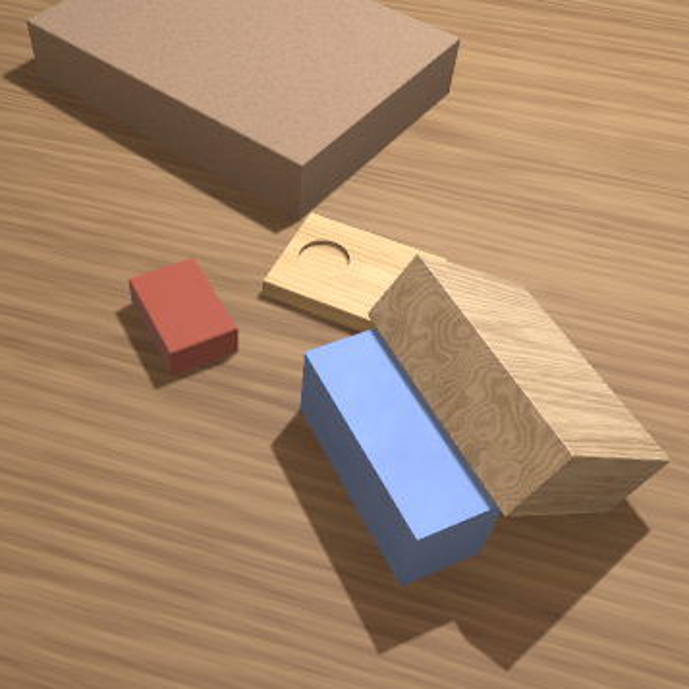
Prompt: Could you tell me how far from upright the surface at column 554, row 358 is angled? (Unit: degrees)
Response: 55 deg

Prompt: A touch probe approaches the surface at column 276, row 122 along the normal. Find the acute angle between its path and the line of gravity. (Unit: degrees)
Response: 0 deg

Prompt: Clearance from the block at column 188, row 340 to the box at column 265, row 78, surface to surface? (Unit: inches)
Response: 3.3 in

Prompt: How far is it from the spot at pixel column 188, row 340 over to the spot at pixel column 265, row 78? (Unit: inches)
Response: 8.6 in

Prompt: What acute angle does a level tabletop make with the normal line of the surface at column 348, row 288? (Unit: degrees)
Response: 90 deg

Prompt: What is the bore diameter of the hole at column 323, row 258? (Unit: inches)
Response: 1.3 in

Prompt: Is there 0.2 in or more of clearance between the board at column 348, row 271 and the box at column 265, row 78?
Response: yes

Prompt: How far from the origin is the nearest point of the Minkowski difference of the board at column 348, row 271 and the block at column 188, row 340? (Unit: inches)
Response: 1.3 in

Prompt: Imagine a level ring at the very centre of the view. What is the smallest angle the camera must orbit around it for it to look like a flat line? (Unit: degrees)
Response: 50 deg

